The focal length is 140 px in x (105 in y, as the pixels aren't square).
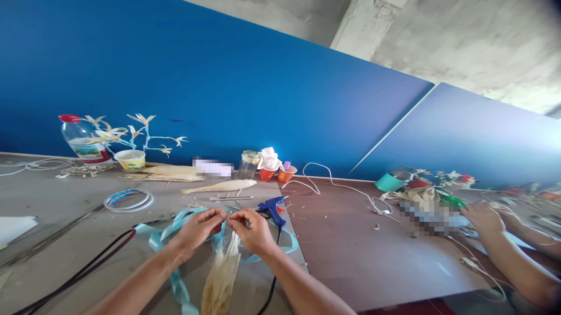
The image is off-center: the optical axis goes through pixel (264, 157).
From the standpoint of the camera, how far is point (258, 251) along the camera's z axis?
249 millimetres

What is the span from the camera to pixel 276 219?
397mm

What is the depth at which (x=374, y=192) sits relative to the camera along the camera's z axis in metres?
0.69

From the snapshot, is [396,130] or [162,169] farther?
[396,130]

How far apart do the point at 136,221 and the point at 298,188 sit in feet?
1.70

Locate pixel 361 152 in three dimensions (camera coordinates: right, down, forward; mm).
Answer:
(437, -29, 629)

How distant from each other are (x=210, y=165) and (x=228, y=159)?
0.08 m

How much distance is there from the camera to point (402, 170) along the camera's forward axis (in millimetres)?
661

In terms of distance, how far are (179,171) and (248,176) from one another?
0.26m

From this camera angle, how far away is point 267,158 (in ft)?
1.68

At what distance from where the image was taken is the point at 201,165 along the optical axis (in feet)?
1.86

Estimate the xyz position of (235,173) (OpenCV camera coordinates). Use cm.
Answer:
(-12.3, 9.0, 57.9)

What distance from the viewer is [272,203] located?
452 mm

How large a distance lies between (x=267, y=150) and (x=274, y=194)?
0.22 m

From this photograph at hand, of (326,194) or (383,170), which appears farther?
(383,170)

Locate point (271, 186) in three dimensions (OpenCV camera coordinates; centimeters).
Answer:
(2.5, 15.5, 56.6)

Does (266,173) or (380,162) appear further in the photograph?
(380,162)

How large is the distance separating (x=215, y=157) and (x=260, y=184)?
0.23 meters

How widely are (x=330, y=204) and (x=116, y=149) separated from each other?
0.80m

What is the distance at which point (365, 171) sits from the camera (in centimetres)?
69.0

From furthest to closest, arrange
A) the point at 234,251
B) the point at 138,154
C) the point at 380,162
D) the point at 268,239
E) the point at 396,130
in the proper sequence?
the point at 380,162, the point at 396,130, the point at 138,154, the point at 234,251, the point at 268,239

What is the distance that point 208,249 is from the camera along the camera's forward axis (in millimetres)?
310

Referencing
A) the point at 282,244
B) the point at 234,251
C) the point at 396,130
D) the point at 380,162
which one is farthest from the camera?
the point at 380,162
